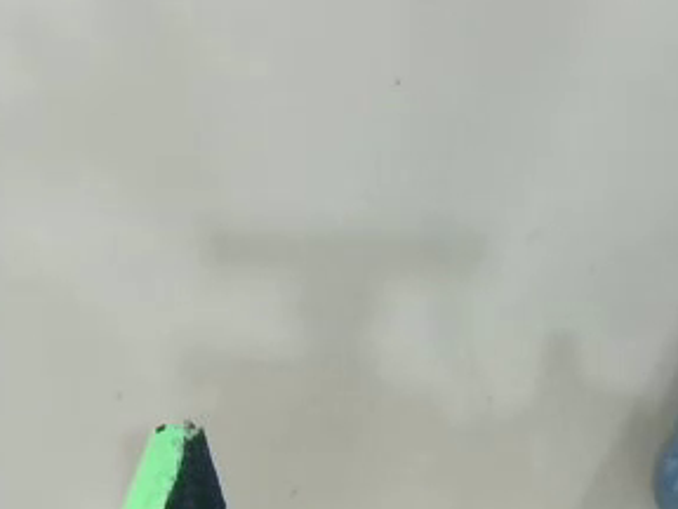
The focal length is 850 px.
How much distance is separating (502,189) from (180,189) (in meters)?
0.096

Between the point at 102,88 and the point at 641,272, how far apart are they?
174 mm

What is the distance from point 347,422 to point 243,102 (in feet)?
0.324

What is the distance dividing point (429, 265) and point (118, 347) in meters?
0.095

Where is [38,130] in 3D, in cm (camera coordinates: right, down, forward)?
(-9.3, -3.6, 25.2)

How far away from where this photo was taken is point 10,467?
0.246 m

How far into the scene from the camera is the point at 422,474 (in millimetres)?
247

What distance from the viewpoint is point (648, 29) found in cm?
25.6

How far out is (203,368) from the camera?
0.248m

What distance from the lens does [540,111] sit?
254 mm

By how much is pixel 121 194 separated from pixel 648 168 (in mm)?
161

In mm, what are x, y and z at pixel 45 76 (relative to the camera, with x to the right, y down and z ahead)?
(-92, -53, 253)

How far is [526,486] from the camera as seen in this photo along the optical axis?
0.809ft

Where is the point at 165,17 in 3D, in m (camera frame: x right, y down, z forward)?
(-0.055, -0.071, 0.254)

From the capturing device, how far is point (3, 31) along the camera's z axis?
0.832 ft

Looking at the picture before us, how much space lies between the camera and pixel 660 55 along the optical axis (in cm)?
25.5

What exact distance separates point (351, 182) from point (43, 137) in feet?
0.315

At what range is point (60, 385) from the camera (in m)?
0.247
